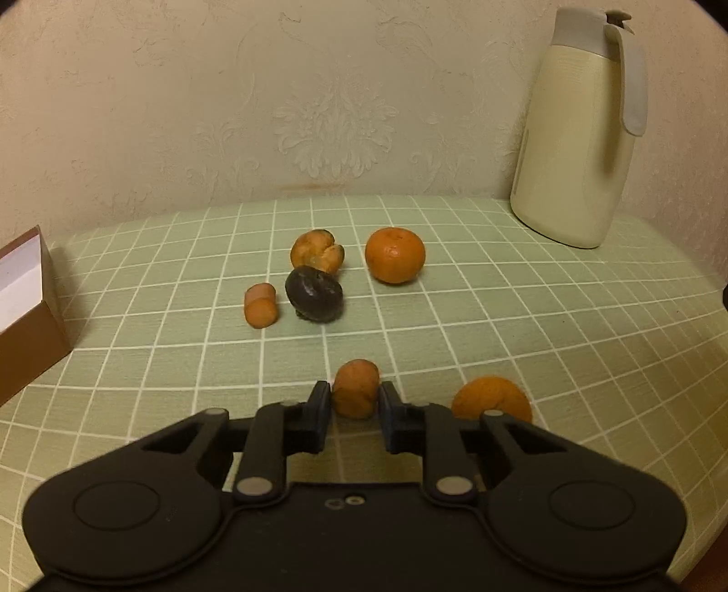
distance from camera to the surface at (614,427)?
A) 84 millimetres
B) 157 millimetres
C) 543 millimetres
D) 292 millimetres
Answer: B)
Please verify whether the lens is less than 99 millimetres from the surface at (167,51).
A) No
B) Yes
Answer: A)
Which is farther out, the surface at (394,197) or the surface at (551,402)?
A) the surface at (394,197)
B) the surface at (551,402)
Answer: A)
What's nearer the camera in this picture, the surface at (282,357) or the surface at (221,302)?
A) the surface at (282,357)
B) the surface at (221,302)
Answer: A)
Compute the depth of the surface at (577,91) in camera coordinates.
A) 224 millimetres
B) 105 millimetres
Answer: A)
